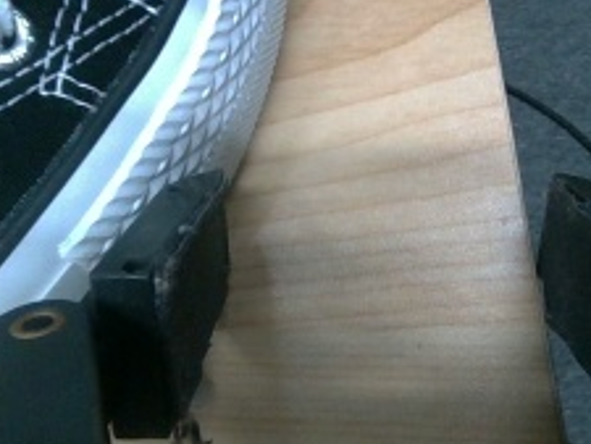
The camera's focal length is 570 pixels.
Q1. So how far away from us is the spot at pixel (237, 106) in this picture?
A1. Roughly 4.6 inches

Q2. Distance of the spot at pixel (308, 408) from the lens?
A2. Roughly 4.2 inches

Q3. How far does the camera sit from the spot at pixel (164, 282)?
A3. Roughly 2.7 inches

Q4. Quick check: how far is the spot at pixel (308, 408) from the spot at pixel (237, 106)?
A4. Roughly 2.4 inches

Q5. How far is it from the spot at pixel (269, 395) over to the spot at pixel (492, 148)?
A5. Roughly 2.7 inches

